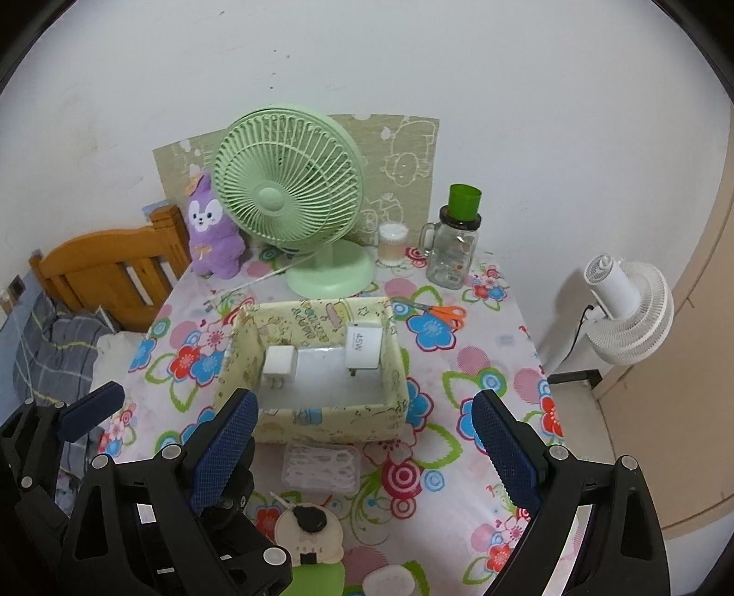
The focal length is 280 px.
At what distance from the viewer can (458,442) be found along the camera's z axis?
1.012 ft

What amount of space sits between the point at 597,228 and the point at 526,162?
305mm

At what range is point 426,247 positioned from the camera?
1.690 ft

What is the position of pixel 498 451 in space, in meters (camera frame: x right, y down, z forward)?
(0.046, 0.053, 0.081)

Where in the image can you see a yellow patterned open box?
[320,420]

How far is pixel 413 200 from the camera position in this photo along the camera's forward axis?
55.2 cm

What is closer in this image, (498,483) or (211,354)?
(498,483)

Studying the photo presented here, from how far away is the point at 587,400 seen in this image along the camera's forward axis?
104.0 centimetres

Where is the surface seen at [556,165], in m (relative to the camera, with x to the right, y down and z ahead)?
(0.406, -0.291, 0.465)

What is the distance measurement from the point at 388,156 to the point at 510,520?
604 mm

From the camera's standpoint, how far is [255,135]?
268 millimetres

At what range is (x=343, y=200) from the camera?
33.5 centimetres

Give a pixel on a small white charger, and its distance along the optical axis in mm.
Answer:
(279, 361), 362 mm

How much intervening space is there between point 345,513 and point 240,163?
1.382ft

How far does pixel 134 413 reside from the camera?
0.310 metres

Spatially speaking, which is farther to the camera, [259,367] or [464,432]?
[259,367]

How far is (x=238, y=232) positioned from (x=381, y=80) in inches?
15.88

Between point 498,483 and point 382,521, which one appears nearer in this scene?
point 382,521

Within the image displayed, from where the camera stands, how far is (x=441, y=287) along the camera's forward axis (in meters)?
0.518
